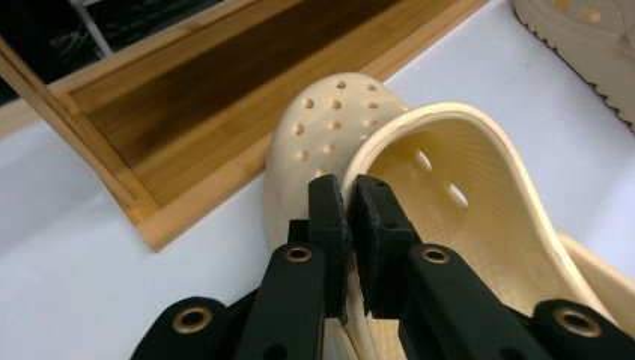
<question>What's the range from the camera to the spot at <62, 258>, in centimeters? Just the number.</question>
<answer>21.2</answer>
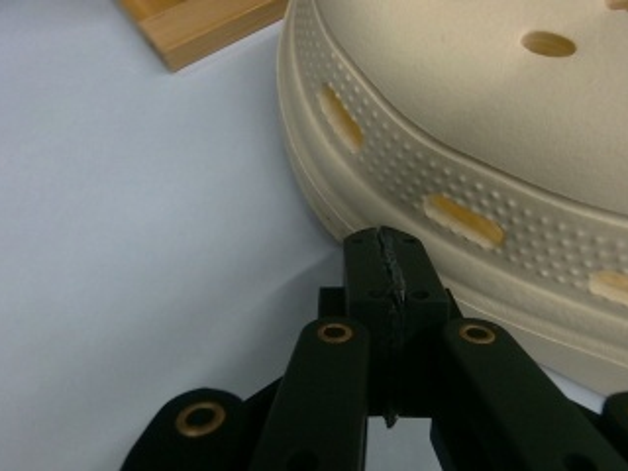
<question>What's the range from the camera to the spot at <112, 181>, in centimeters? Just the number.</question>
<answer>14.8</answer>
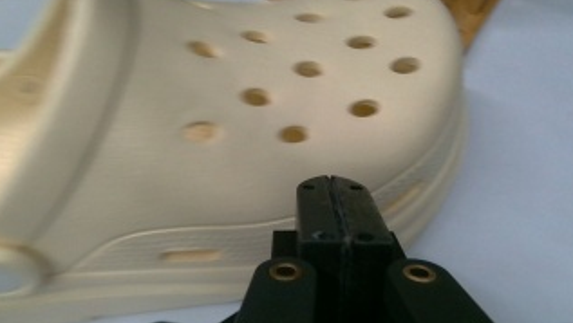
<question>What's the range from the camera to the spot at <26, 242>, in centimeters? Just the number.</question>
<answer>11.1</answer>
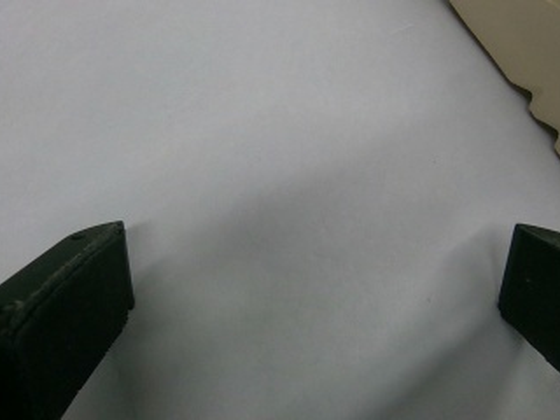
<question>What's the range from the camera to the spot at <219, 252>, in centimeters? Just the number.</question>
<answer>11.9</answer>
